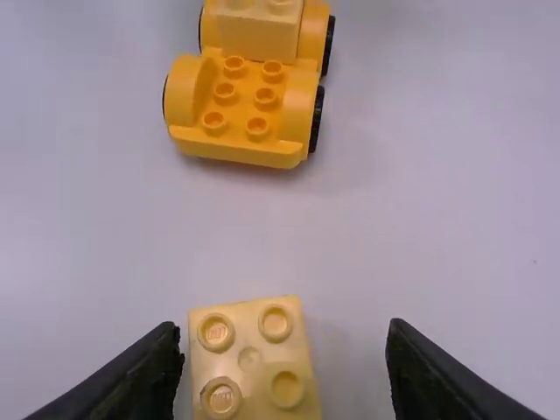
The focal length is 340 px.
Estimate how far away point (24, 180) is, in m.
0.140
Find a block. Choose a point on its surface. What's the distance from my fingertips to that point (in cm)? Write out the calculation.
Where the fingertips would meet: at (283, 340), depth ≈ 9.5 cm
Block: at (251, 371), depth ≈ 8.9 cm
Forward = object depth − fingertip depth = 8.9 − 9.5 = -0.6 cm
Right of the fingertips ≈ -0.8 cm
Down from the fingertips ≈ 0.6 cm
Total distance = √(forward² + right² + down²) = √((-0.6)² + (-0.8)² + 0.6²) = 1.2 cm
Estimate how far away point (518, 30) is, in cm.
19.7
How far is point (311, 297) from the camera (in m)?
0.119
